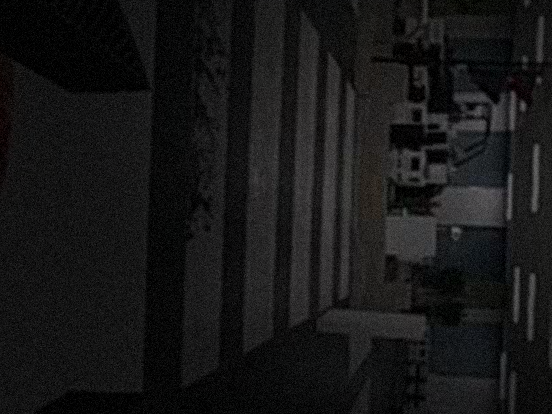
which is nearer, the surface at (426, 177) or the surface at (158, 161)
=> The surface at (158, 161)
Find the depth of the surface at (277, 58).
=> 12.1 feet
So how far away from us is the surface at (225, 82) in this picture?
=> 9.5 feet
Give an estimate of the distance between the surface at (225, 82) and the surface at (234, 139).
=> 0.9 feet
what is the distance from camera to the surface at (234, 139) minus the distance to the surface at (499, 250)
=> -28.8 feet
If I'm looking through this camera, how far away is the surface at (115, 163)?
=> 2.0 feet
